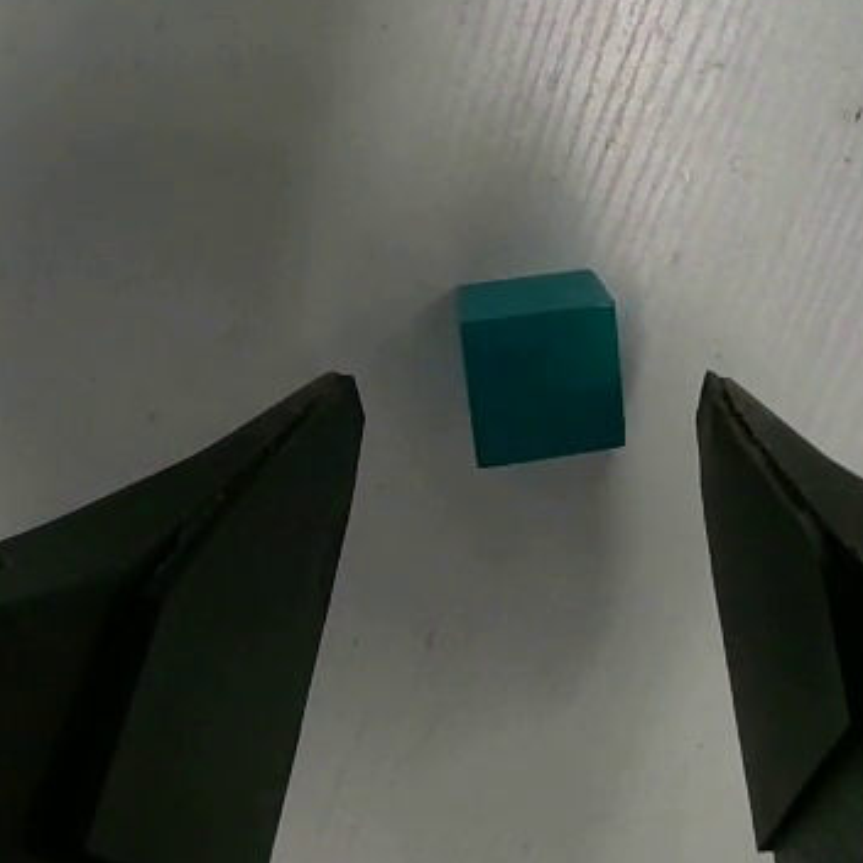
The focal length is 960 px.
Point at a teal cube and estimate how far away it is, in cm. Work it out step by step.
Pixel: (543, 342)
Edges: (532, 279), (554, 456)
Size in the image = sqrt((554 - 532)^2 + (456 - 279)^2) = 178 px
True size ≈ 3.0 cm
Depth = focal length * true size / size in the image = 960 * 3.0 / 178 = 16.2 cm
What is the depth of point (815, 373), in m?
0.187
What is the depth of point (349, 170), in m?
0.165
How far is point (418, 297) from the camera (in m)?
0.172
